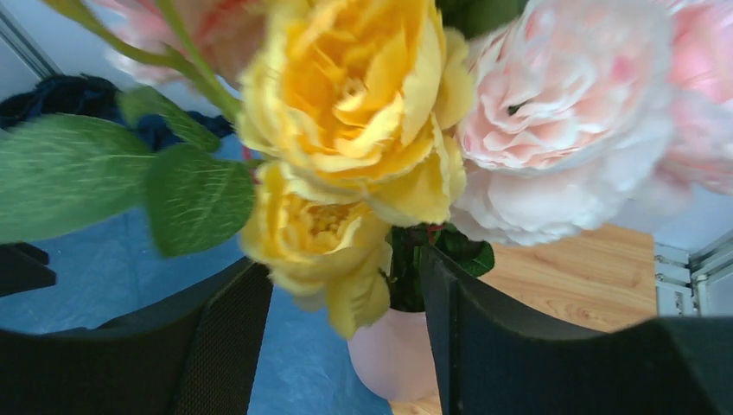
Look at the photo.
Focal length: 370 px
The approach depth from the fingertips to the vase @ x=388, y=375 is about 2.3 cm.
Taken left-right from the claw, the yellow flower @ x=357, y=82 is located 0.5 cm to the right.
